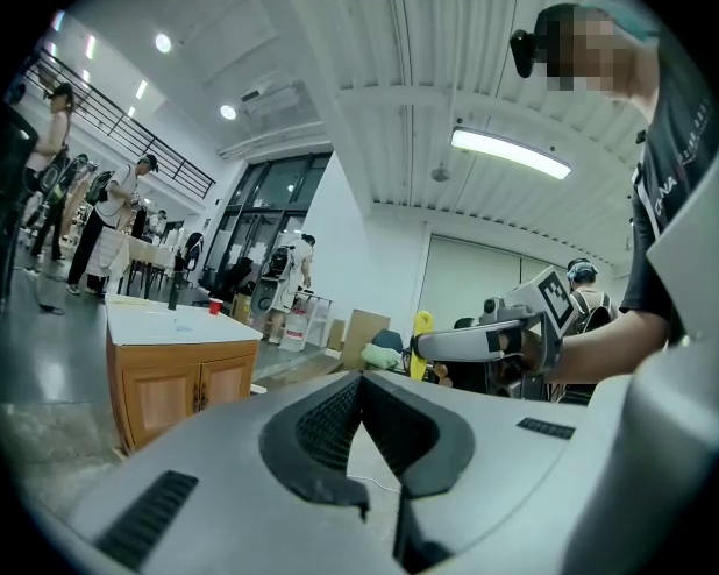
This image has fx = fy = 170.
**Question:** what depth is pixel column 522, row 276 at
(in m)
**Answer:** 2.478 metres

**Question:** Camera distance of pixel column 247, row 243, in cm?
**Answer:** 404.9 centimetres

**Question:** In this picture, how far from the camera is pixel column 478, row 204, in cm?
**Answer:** 226.6 centimetres

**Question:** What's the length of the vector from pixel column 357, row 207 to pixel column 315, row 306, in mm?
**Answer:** 2075 millimetres

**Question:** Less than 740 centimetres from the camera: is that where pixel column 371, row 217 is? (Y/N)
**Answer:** Y

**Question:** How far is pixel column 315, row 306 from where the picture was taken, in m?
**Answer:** 2.327 metres

